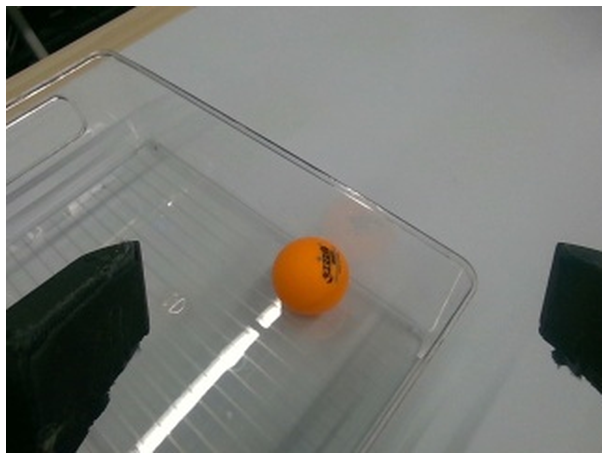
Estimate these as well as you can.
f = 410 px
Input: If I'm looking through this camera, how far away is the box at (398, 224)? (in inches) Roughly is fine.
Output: 10 inches
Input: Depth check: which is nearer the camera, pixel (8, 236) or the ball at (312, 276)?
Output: the ball at (312, 276)
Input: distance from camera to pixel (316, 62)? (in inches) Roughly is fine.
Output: 14 inches
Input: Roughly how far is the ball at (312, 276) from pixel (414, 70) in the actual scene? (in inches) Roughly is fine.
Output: 9 inches
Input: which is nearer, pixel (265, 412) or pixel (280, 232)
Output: pixel (265, 412)
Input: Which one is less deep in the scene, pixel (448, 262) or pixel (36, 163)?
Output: pixel (448, 262)
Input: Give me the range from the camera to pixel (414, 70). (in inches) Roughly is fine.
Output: 14 inches
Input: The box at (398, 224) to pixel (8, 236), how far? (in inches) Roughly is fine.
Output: 10 inches
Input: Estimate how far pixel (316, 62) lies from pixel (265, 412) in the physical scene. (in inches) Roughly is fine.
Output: 11 inches
